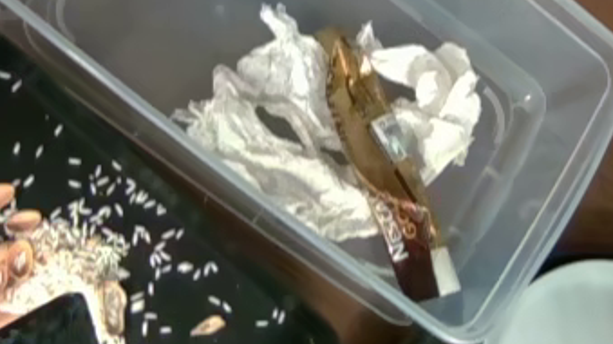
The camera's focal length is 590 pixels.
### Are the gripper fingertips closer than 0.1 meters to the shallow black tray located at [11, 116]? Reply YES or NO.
NO

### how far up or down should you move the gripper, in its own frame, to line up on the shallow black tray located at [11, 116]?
0.073 meters down

